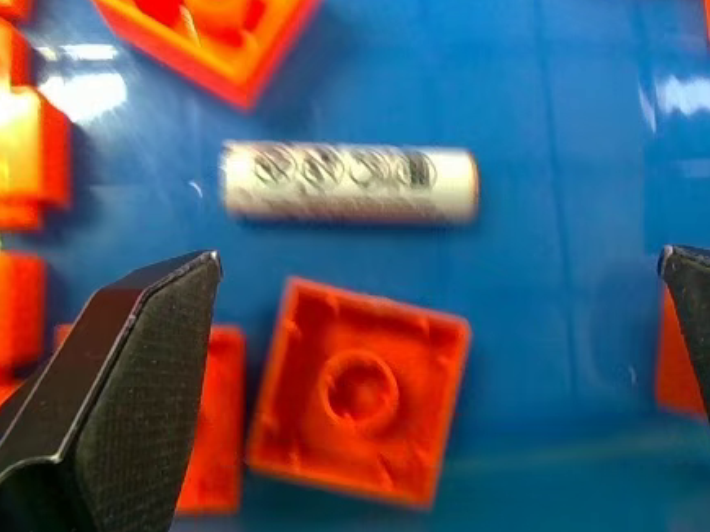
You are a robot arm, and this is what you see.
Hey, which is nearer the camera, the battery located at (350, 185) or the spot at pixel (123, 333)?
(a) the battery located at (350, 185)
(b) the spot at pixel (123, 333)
b
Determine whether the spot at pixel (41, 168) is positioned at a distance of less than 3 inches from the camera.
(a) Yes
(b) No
b
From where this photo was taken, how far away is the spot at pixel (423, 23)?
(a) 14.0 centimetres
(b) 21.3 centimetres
a
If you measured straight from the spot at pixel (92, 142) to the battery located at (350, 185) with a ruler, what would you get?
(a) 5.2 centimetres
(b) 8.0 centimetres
a
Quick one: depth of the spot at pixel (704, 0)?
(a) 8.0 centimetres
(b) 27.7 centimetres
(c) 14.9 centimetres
c
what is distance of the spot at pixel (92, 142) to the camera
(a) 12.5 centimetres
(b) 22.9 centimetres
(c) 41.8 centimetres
a
